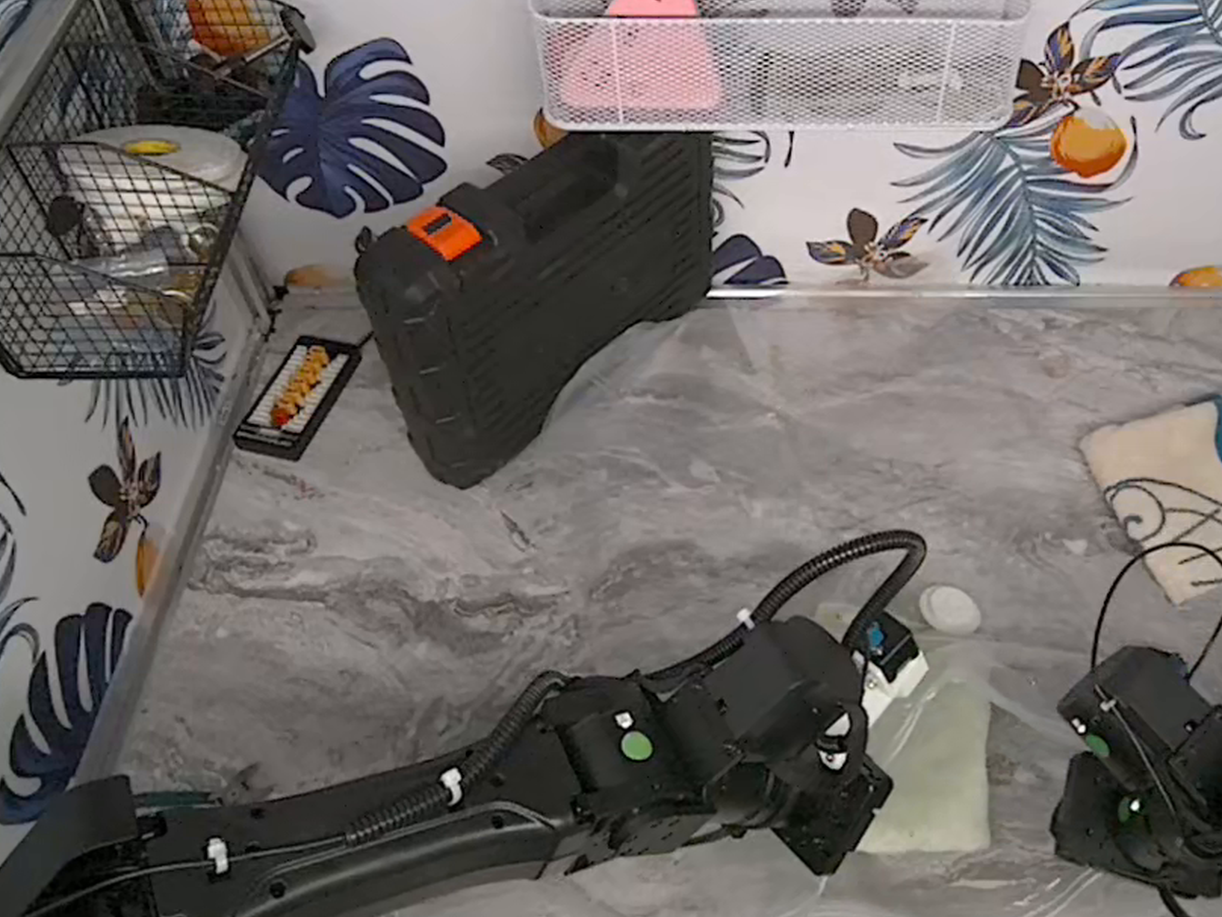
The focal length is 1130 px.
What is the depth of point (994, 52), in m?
0.990
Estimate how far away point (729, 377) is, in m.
1.164
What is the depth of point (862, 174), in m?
1.156
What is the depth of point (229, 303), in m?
1.217
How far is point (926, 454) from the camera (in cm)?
111.5
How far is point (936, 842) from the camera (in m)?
0.827
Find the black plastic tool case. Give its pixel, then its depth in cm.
(489, 304), 91.1 cm
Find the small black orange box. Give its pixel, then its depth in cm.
(289, 416), 111.1 cm
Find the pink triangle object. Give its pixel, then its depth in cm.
(648, 55), 90.9 cm
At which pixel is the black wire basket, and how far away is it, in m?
(76, 217), 0.857 m
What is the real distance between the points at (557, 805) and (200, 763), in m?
0.543
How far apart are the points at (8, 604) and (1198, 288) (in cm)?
119.1
